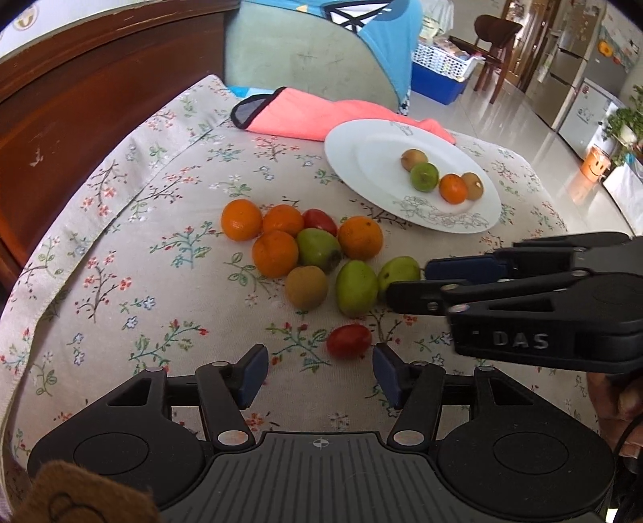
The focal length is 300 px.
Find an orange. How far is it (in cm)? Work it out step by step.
Pixel: (360, 237)
Edges: (351, 217), (371, 258)
Size in pixels = √((371 - 351)² + (258 - 217)²) = 46 px
Real size ≈ 3.2 cm
Depth = focal length · real size / size in pixels = 300 · 3.2 / 46 = 20.9 cm
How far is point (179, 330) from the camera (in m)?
0.171
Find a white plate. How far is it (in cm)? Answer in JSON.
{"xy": [365, 151], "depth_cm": 30.8}
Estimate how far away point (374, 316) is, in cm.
19.7
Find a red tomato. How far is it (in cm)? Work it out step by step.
Pixel: (347, 342)
Edges: (326, 341), (371, 341)
Size in pixels = 371 - 326 = 45 px
Real size ≈ 2.7 cm
Depth = focal length · real size / size in pixels = 300 · 2.7 / 45 = 18.0 cm
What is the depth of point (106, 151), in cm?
23.0
